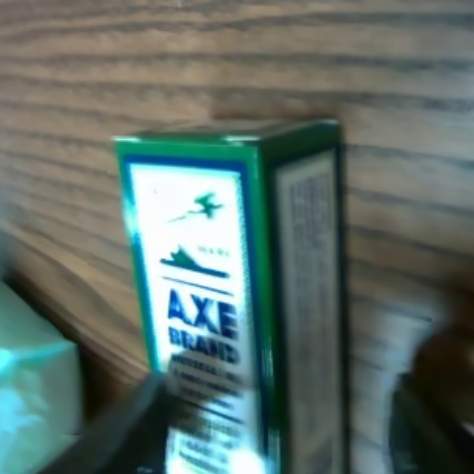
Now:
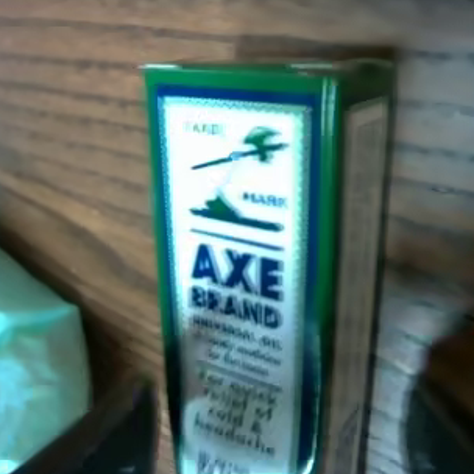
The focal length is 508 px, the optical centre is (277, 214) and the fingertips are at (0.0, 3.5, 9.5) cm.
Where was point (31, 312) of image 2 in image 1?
[32, 348]
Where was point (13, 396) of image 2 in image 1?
[8, 423]
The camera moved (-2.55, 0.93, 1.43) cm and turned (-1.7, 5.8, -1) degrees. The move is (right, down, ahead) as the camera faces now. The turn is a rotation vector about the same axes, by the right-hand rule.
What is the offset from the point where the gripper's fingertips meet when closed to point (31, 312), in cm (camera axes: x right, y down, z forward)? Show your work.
In image 1: (32, 348)
Lens distortion: small
Without the rotation = (32, 348) rotated by (1.7, -5.8, 1) degrees = (-35, 334)
Parallax in x = -35 - 31 = -66 px
Pixels from centre = -35 - 277 = -312 px
Depth = (focal length · move right - pixels from centre · move ahead) / parallax = (508 · (-2.55) - (-312) · 1.43) / (-66) = (-1295.4 - (-446.16)) / (-66) = -849.24 / (-66) = 12.9 cm
Right of the camera = (x - centre x) · depth / focal length = (31 - 277) · 12.9 / 508 = -6.2 cm
Down from the camera = (y - centre y) · depth / focal length = (312 - 214) · 12.9 / 508 = 2.5 cm
From the fingertips = (right, down, depth) - fingertips = (-6.2, 2.5, 12.9) - (0.0, 3.5, 9.5) = (-6.2, -1.0, 3.4) cm
Between the fingers? no
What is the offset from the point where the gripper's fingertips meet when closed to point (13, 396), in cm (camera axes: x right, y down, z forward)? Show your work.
In image 1: (8, 423)
Lens distortion: small
Without the rotation = (8, 423) rotated by (1.7, -5.8, 1) degrees = (-62, 413)
Parallax in x = -62 - 13 = -75 px
Pixels from centre = -62 - 277 = -339 px
Depth = (focal length · move right - pixels from centre · move ahead) / parallax = (508 · (-2.55) - (-339) · 1.43) / (-75) = (-1295.4 - (-484.77)) / (-75) = -810.63 / (-75) = 10.8 cm
Right of the camera = (x - centre x) · depth / focal length = (13 - 277) · 10.8 / 508 = -5.6 cm
Down from the camera = (y - centre y) · depth / focal length = (396 - 214) · 10.8 / 508 = 3.9 cm
From the fingertips = (right, down, depth) - fingertips = (-5.6, 3.9, 10.8) - (0.0, 3.5, 9.5) = (-5.6, 0.4, 1.3) cm
Between the fingers? no
